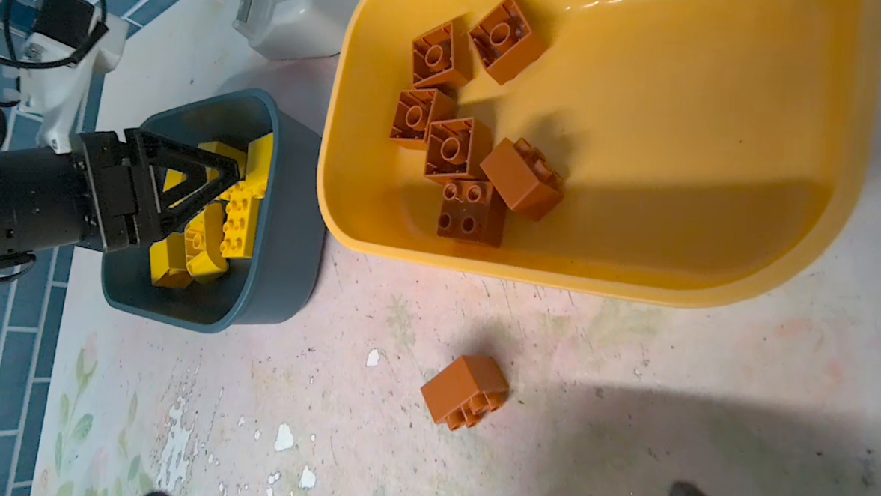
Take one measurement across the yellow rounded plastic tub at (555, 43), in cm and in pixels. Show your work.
Actual span ≈ 24.8 cm
Edge pixels: (355, 13), (876, 92)
Span in the image = √((876 − 355)² + (92 − 13)²) = 527 px
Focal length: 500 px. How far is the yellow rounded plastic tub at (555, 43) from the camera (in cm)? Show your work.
Distance = focal length × actual span / span in the image = 500 × 24.8 / 527 = 23.5 cm
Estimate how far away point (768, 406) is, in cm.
20.2
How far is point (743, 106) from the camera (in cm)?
22.7
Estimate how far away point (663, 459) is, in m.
0.221
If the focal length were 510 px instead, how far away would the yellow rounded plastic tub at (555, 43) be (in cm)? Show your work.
Distance = focal length × actual span / span in the image = 510 × 24.8 / 527 = 24.0 cm
